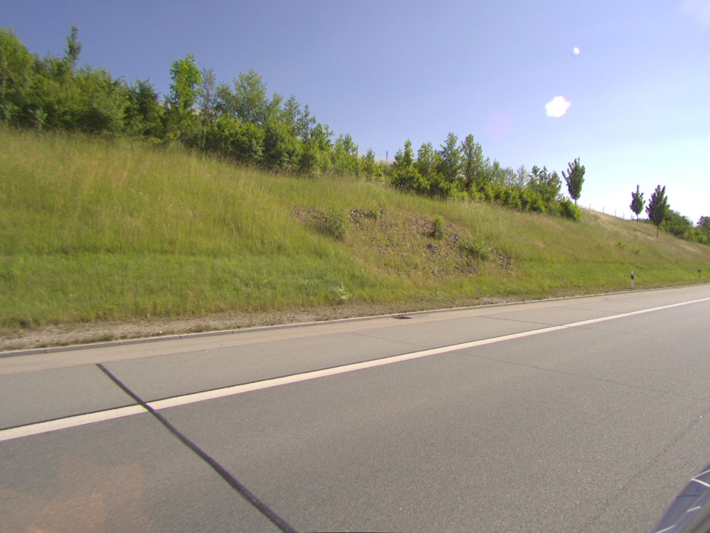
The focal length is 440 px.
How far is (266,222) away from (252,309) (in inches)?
236

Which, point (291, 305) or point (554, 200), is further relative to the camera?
point (554, 200)

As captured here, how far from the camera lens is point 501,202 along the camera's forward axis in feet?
128

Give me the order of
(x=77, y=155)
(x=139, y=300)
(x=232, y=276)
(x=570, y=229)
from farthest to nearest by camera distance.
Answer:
(x=570, y=229) > (x=77, y=155) > (x=232, y=276) > (x=139, y=300)

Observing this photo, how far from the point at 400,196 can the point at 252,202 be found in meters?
13.5

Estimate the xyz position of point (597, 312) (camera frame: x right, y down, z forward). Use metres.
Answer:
(7.83, 1.41, 14.31)

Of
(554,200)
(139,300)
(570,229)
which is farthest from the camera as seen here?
(554,200)

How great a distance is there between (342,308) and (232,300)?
10.3ft

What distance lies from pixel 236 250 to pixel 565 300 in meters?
14.0

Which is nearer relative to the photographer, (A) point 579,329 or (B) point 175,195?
(A) point 579,329

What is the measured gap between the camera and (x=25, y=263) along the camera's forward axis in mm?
9882

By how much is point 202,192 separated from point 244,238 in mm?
3470

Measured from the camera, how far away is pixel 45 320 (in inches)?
334

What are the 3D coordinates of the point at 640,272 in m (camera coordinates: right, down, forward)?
(22.23, 0.41, 34.53)

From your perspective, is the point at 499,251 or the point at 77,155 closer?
the point at 77,155

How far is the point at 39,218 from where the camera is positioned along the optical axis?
11.6 m

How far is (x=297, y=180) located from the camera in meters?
22.6

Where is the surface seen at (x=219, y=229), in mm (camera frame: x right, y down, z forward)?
(-4625, -1209, 15004)

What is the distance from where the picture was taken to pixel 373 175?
100 feet

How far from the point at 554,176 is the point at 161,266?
47590 mm

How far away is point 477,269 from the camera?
68.6 ft

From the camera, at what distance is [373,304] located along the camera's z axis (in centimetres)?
1367

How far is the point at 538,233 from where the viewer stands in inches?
1293
